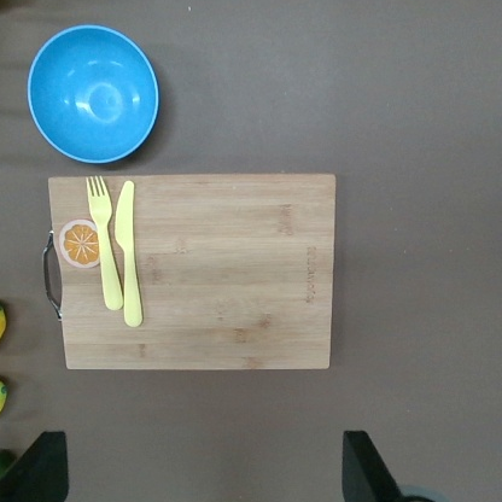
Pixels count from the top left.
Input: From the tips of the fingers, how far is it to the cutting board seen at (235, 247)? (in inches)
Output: 15.5 in, roughly.
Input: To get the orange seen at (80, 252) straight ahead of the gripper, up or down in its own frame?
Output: It's up.
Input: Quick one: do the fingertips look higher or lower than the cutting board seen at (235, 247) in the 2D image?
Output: In the 2D image, the fingertips appear lower than the cutting board seen at (235, 247).
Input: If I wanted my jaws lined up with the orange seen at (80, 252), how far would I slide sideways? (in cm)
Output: 17.3 cm left or so.
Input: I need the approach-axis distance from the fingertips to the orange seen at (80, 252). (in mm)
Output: Around 389 mm forward.
